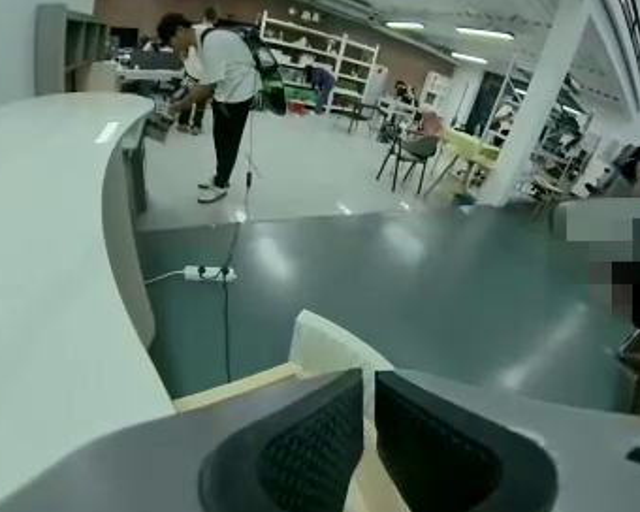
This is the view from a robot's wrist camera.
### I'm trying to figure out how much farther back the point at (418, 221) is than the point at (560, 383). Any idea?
1.04 m.

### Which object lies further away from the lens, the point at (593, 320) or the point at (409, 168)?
The point at (409, 168).

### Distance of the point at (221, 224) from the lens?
1.51 m.

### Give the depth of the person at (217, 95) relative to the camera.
1.80 m.

